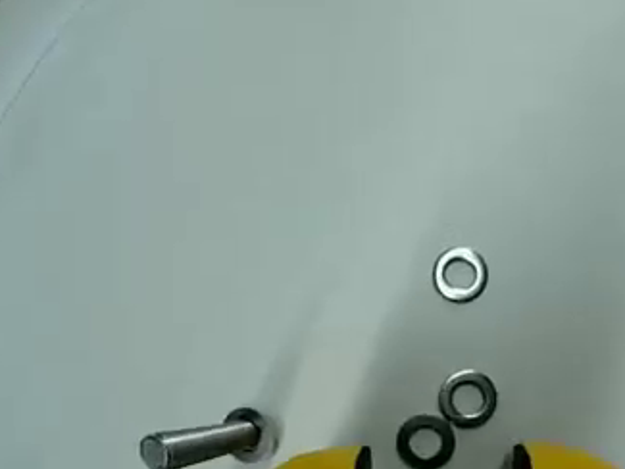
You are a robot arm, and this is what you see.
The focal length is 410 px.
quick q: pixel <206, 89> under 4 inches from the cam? No.
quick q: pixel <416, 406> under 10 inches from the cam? Yes.
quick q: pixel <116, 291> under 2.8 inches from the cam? No.
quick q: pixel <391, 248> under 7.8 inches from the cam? Yes.
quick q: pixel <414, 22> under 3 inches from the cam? No.
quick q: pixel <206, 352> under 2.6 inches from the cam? No.
